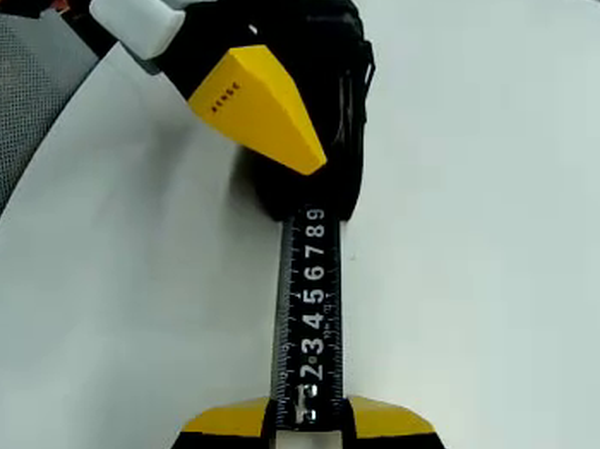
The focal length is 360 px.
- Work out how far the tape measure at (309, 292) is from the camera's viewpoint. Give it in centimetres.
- Depth: 14 centimetres.
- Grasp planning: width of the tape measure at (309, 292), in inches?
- Best guess: 1 inch.
